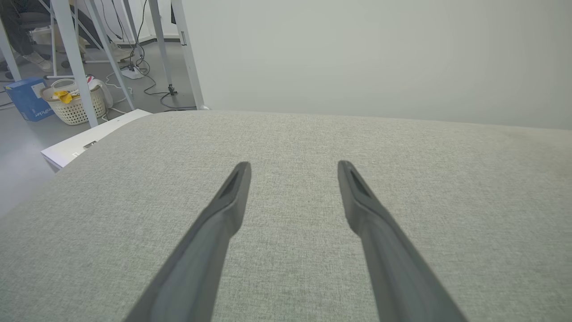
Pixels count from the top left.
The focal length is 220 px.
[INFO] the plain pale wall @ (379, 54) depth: 49.1 cm
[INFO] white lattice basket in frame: yes
